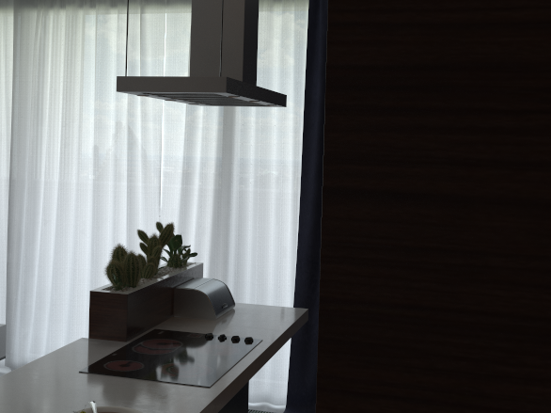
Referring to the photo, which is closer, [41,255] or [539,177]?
[539,177]

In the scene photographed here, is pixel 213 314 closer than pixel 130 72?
Yes

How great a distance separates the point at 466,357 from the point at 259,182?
4.16m

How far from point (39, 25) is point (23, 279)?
1712mm

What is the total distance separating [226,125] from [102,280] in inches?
52.4

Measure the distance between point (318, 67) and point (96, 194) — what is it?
1668 millimetres

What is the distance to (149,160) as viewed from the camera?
533 cm

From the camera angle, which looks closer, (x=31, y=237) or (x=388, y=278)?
(x=388, y=278)

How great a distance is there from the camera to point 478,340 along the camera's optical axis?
983mm

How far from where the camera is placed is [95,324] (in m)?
3.55

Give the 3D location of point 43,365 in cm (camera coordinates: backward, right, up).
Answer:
(-311, -87, -60)

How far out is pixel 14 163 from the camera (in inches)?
218

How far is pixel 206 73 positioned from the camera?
3.67 m

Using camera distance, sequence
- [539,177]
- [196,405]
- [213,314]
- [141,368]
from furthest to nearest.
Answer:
[213,314] > [141,368] > [196,405] > [539,177]

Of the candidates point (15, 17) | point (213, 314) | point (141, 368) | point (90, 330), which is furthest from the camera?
point (15, 17)

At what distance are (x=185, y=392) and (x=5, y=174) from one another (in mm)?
3274

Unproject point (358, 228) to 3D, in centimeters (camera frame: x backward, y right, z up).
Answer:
(-101, 10, -3)

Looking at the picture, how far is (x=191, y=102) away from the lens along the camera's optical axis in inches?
150

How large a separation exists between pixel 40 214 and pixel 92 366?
2667mm

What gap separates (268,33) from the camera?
16.6 feet

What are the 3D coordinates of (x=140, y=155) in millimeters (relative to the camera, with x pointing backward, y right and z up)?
(-5363, -880, 331)

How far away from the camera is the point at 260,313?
4242mm

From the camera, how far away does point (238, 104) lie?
404 centimetres
